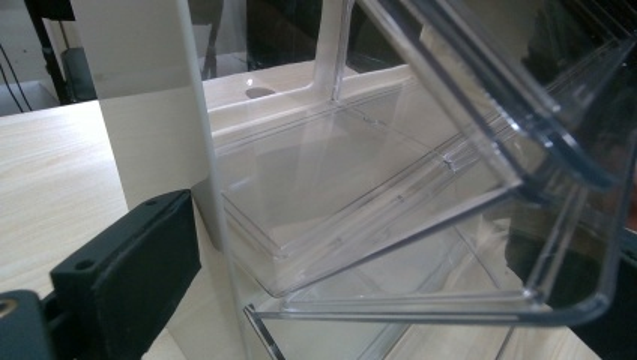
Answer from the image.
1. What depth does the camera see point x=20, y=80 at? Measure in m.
About 1.212 metres
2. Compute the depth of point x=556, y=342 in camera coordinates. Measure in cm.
About 25.2 centimetres
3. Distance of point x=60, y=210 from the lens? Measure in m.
About 0.273 metres
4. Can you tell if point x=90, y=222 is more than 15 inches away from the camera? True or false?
False
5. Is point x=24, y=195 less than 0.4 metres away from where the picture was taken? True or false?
True
